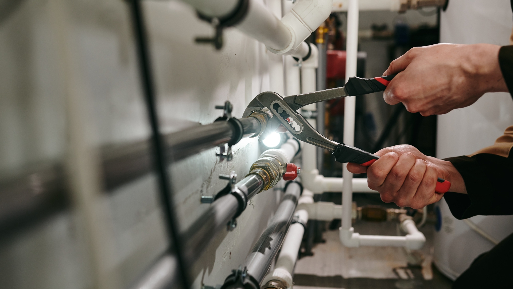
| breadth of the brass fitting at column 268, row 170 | 50 millimeters |
